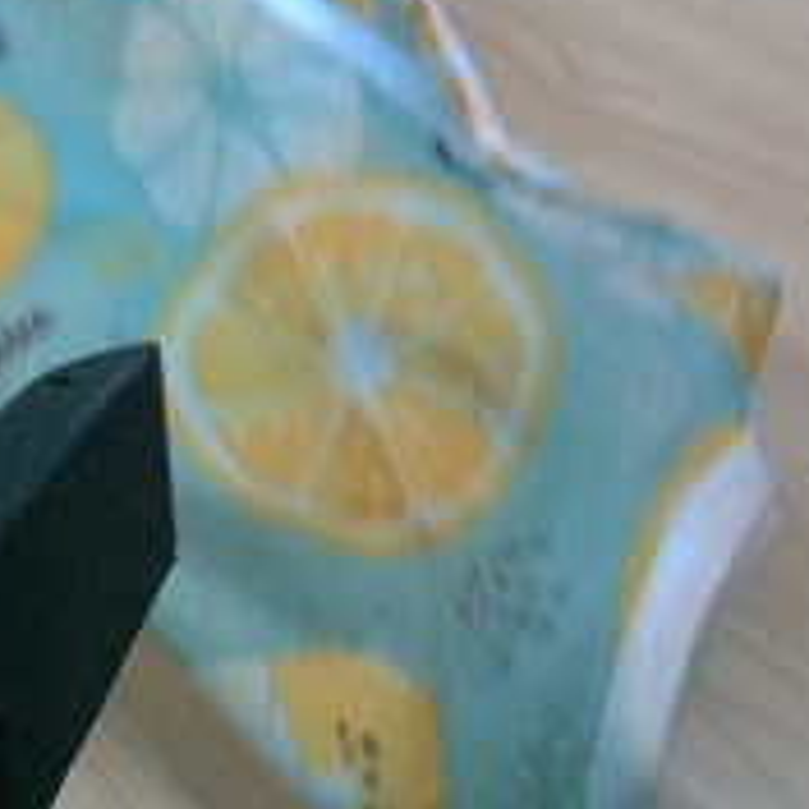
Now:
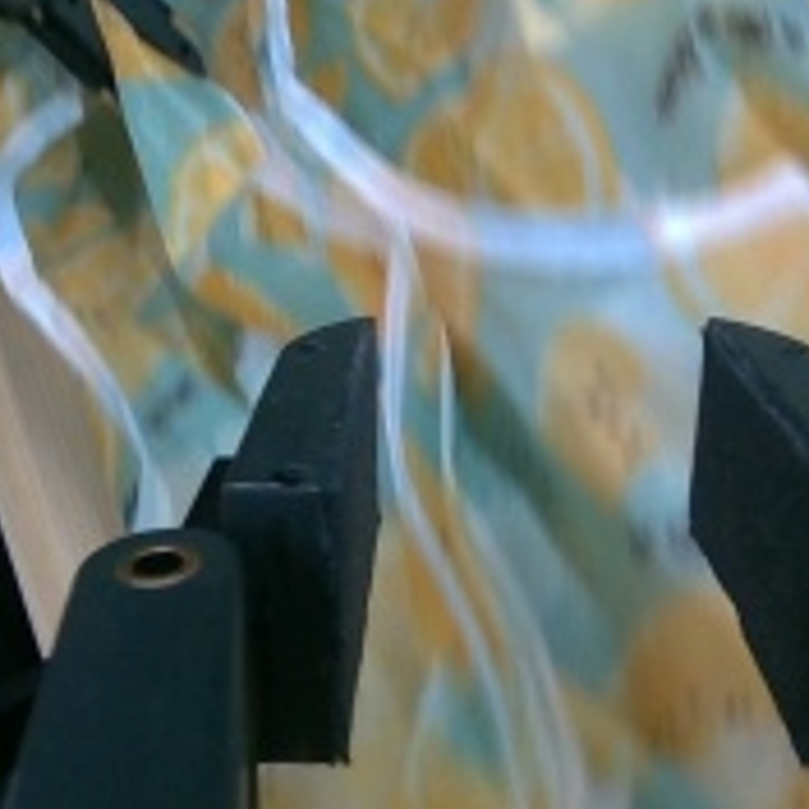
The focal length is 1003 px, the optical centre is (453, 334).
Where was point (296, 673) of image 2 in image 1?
on the gripper
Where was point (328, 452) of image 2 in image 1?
on the gripper
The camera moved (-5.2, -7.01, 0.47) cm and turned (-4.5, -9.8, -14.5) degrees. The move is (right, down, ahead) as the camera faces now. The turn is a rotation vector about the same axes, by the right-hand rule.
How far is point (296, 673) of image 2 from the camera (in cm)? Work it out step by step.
Same point in image 1: it moves with the camera, so can't triangulate
Depth ≈ 7.6 cm
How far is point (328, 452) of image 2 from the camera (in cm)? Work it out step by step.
Same point in image 1: it moves with the camera, so can't triangulate
Depth ≈ 7.7 cm
